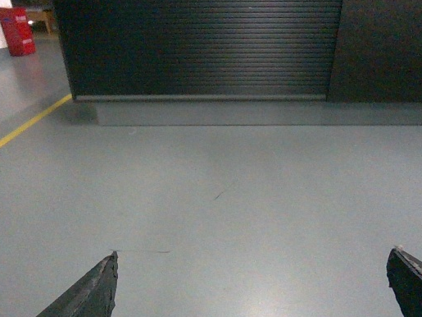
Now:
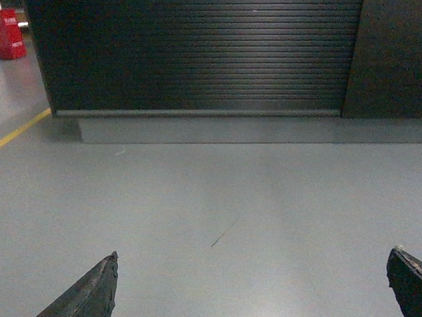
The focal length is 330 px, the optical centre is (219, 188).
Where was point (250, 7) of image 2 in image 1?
[246, 5]
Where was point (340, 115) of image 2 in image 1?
[326, 99]
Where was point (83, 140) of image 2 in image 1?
[99, 123]
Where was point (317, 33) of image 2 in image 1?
[305, 26]
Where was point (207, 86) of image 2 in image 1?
[209, 74]
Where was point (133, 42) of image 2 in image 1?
[144, 35]
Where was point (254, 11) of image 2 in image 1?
[250, 7]
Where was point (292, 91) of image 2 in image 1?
[284, 78]
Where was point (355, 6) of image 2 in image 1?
[335, 3]
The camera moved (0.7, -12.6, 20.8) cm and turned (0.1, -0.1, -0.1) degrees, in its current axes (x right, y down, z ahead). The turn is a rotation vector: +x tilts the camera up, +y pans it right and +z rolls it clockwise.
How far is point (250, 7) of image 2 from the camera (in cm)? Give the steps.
Match in image 1: (246, 5)
Lens distortion: small
With the camera's turn undone = (246, 5) rotated by (-0.1, 0.1, 0.1) degrees = (247, 6)
Parallax in x = 247 - 250 = -3 px, too small to triangulate
Depth by eye ~ 129.6 cm
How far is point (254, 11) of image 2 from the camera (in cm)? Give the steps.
Match in image 1: (250, 7)
Lens distortion: small
With the camera's turn undone = (250, 7) rotated by (-0.1, 0.1, 0.1) degrees = (251, 8)
Parallax in x = 251 - 254 = -3 px, too small to triangulate
Depth by eye ~ 130.2 cm
